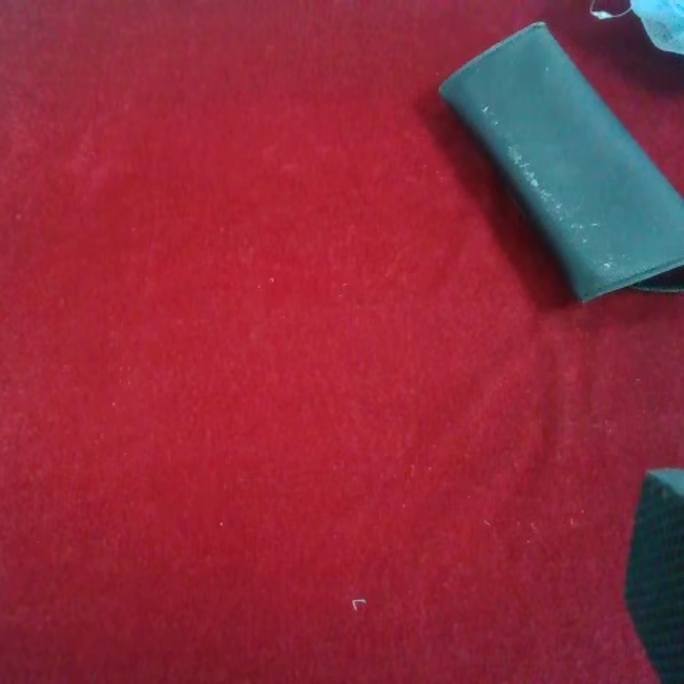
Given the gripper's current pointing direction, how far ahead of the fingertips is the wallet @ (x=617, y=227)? approx. 0.306 metres
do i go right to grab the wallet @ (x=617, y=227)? yes
